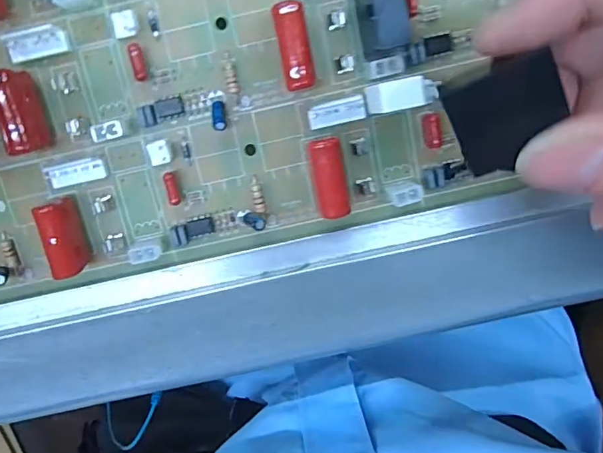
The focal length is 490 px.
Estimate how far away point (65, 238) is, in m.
0.170
